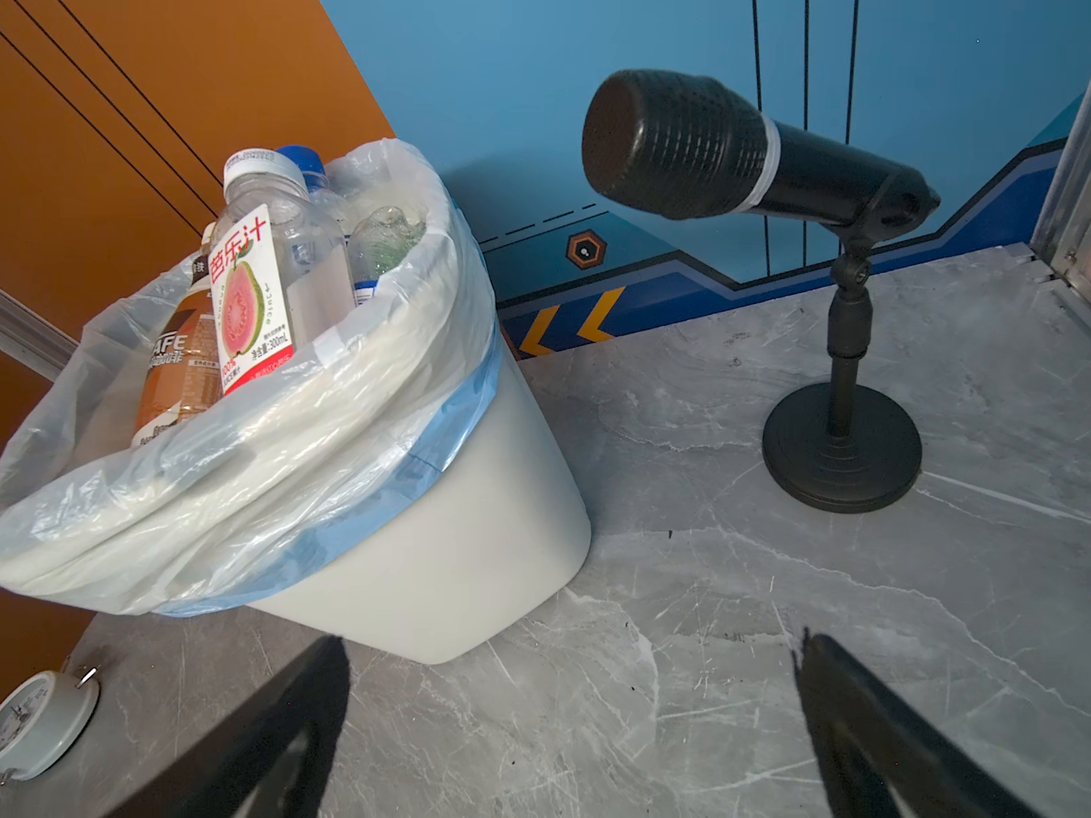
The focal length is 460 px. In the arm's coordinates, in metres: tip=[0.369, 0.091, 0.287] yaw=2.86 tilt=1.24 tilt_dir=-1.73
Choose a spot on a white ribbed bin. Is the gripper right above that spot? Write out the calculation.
White ribbed bin: at (475, 555)
Spot straight below the gripper: (723, 786)
Gap right in the picture ≈ -0.119 m
Gap up in the picture ≈ 0.106 m
Picture right, in the arm's axes = (cos(yaw), sin(yaw)) = (cos(2.86), sin(2.86)) = (-0.961, 0.278)
Picture up, in the arm's axes = (-sin(yaw), cos(yaw)) = (-0.278, -0.961)
Move = gap right × picture right + gap up × picture up = -0.119 × (-0.961, 0.278) + 0.106 × (-0.278, -0.961) = (0.085, -0.135) m
Goal = tip + move = (0.369, 0.091) + (0.085, -0.135) = (0.454, -0.044) m
Distance to move = √(0.085² + (-0.135)²) = 0.160 m
Lined up (within 0.02 m)? 0.160 ≥ 0.02, so no
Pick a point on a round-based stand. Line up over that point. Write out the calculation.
Round-based stand: at (848, 475)
Spot straight below the gripper: (723, 786)
Gap right in the picture ≈ 0.136 m
Gap up in the picture ≈ 0.170 m
Picture right, in the arm's axes = (cos(yaw), sin(yaw)) = (cos(2.86), sin(2.86)) = (-0.961, 0.278)
Picture up, in the arm's axes = (-sin(yaw), cos(yaw)) = (-0.278, -0.961)
Move = gap right × picture right + gap up × picture up = 0.136 × (-0.961, 0.278) + 0.170 × (-0.278, -0.961) = (-0.178, -0.126) m
Goal = tip + move = (0.369, 0.091) + (-0.178, -0.126) = (0.191, -0.035) m
Distance to move = √((-0.178)² + (-0.126)²) = 0.218 m
Lined up before moving (within 0.02 m)? 0.218 ≥ 0.02, so no
